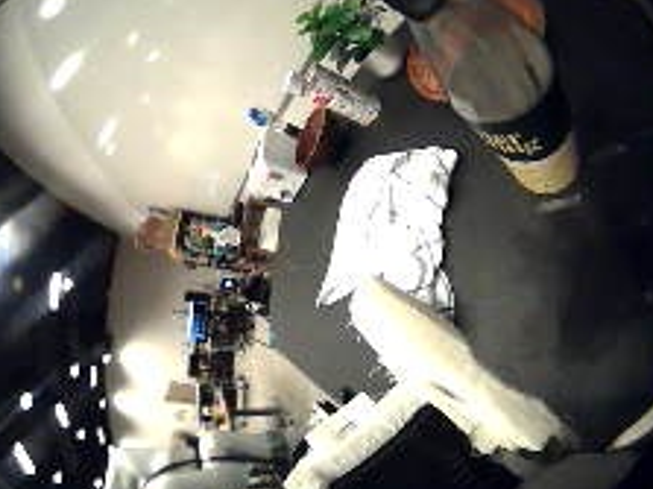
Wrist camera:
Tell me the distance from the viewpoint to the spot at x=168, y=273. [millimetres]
4879 millimetres
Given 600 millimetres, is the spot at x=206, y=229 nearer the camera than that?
no
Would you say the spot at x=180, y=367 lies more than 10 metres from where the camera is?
no
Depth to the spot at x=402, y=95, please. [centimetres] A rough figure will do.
38 centimetres
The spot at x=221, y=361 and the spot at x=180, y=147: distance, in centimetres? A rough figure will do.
560 centimetres
